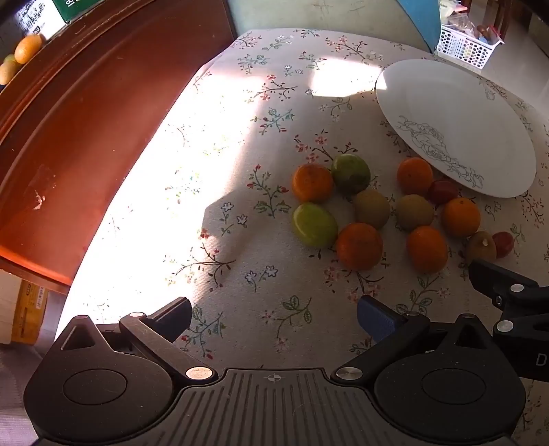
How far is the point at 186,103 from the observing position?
0.882ft

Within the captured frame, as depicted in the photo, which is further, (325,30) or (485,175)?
(325,30)

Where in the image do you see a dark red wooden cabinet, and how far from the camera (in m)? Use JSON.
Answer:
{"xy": [85, 137], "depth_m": 0.181}

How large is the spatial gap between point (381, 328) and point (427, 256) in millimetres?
71

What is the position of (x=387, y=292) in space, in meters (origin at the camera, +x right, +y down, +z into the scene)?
(0.077, 0.038, 0.162)

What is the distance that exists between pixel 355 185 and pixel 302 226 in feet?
0.168

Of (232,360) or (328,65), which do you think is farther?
(328,65)

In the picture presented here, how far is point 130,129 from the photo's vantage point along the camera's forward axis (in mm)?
230

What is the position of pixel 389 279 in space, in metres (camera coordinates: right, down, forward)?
(0.079, 0.030, 0.166)

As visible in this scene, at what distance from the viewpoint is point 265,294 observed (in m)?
0.175

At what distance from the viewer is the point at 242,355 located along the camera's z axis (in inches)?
6.29

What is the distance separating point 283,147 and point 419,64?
0.712 feet

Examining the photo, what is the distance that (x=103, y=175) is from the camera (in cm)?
21.8

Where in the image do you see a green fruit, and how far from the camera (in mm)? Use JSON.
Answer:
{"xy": [314, 224], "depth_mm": 168}

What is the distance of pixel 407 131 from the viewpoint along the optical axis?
0.194 m

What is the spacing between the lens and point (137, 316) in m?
0.096

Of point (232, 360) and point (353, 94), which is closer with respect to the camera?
point (232, 360)

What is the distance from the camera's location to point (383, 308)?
11.3 centimetres

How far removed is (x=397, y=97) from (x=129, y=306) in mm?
321
